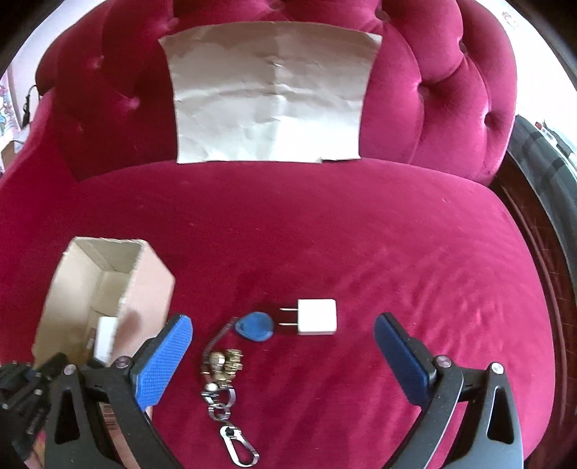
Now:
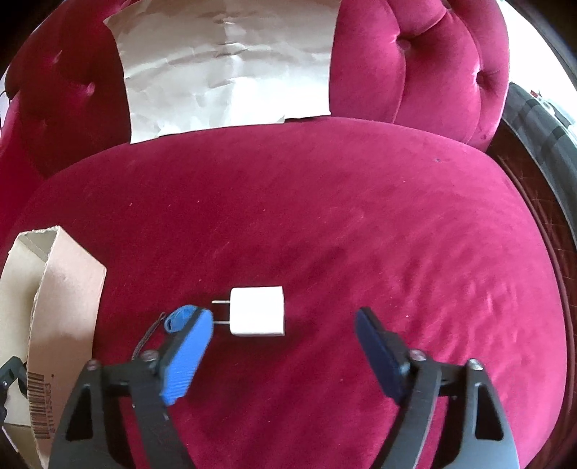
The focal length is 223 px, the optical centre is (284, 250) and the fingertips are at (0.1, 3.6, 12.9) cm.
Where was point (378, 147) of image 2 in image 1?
[399, 190]
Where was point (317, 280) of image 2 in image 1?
[354, 296]
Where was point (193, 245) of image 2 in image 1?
[258, 264]
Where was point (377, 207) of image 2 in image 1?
[397, 242]
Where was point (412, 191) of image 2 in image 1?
[423, 229]
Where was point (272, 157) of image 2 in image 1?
[317, 196]
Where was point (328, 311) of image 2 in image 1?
[361, 318]
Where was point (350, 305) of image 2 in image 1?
[374, 315]
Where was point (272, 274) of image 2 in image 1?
[323, 290]
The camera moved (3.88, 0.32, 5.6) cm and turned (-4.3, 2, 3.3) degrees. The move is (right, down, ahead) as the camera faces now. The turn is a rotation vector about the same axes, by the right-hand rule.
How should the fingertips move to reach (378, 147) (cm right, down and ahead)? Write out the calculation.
Same point in image 1: (399, 190)
Lens distortion: too large to triangulate
Depth ≈ 22.9 cm
Right of the camera ≈ 11.3 cm
Down from the camera ≈ -12.4 cm
From the fingertips = (right, down, depth) − fingertips = (11.3, -12.4, 22.9) − (0.1, 3.6, 12.9) = (11.2, -16.0, 10.0) cm
If I closed now, would that point be between the fingertips? no
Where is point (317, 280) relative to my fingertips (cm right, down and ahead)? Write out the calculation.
Same point in image 1: (354, 296)
Lens distortion: too large to triangulate
Depth ≈ 15.2 cm
Right of the camera = (x − centre x) × depth ÷ focal length = (317 − 284) × 15.2 ÷ 223 = 2.2 cm
Down from the camera = (y − centre y) × depth ÷ focal length = (280 − 250) × 15.2 ÷ 223 = 2.0 cm
From the fingertips = (right, down, depth) − fingertips = (2.2, 2.0, 15.2) − (0.1, 3.6, 12.9) = (2.1, -1.6, 2.3) cm
If I closed now, would that point be between the fingertips? no
